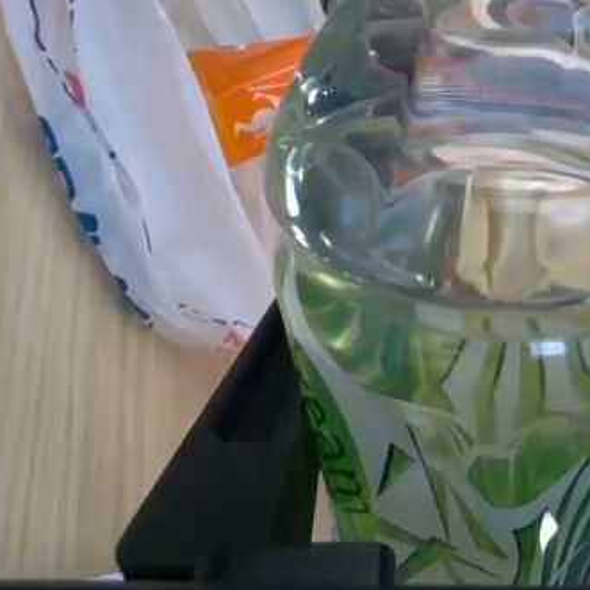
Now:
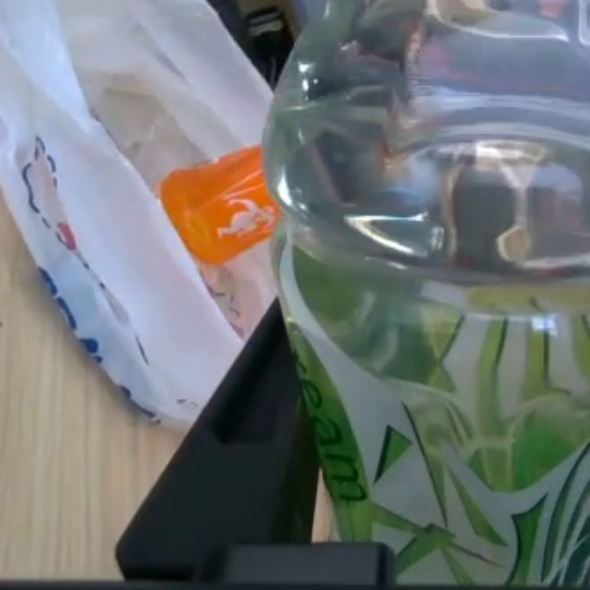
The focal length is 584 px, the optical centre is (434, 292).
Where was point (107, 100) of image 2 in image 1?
out of view
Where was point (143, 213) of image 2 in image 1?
[173, 76]
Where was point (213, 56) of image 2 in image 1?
out of view
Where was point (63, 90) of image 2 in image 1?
out of view
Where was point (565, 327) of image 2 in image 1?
moved
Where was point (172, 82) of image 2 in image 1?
out of view
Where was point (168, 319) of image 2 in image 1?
[183, 209]
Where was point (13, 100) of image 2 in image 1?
out of view
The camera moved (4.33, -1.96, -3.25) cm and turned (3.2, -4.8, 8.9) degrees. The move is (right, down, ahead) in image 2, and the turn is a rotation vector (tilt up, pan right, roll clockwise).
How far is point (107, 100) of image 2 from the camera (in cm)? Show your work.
In image 1: out of view, so can't triangulate
Depth ≈ 38.7 cm
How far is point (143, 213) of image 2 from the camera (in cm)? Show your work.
In image 1: (173, 76)
Lens distortion: small
Without the rotation = (173, 76) rotated by (-3.2, 4.8, -8.9) degrees = (207, 156)
Shift in x = 207 - 143 = 64 px
Pixels from centre = 207 - 434 = -227 px
Depth = (focal length × move right - pixels from centre × move ahead) / shift = (584 × 4.33 - (-227) × (-3.25)) / 64 = (2528.72 - 737.75) / 64 = 1790.97 / 64 = 28.0 cm
